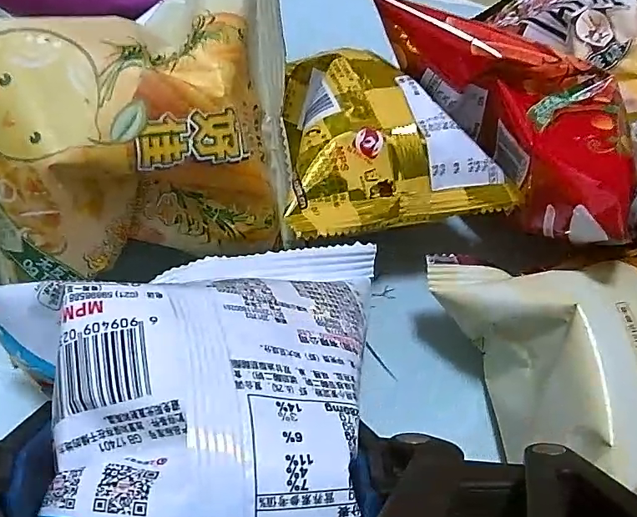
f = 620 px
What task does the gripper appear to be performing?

Picking up a packet

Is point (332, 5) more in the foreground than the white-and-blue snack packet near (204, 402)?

no

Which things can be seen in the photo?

Several sealed packets in white, gold, red, cream and yellow-orange, a light-blue surface, and parts of a dark gripper are visible.

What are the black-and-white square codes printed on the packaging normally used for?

Scanning to retrieve information

